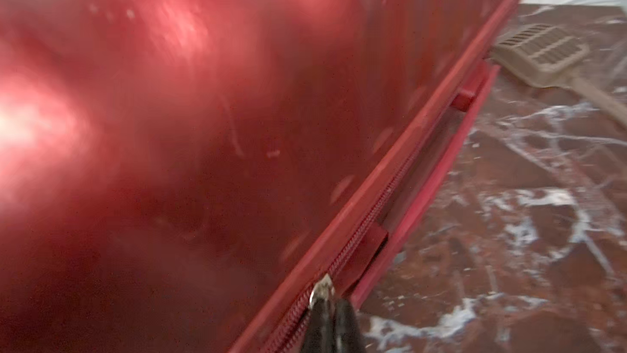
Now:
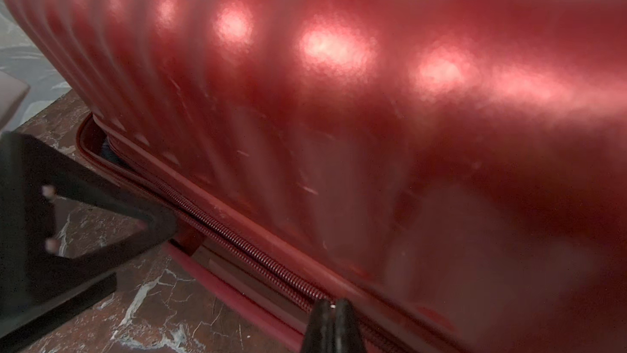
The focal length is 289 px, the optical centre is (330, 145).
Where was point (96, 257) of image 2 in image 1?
moved
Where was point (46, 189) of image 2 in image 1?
moved
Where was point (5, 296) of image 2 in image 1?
moved
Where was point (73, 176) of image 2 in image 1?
moved
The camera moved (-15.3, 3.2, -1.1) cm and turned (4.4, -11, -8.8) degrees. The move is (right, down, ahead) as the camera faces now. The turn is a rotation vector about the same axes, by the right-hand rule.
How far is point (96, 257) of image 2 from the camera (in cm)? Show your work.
In image 1: it moved, so can't triangulate
Depth by eye: about 12.1 cm
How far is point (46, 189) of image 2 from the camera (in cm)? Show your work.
In image 1: it moved, so can't triangulate
Depth by eye: about 11.9 cm
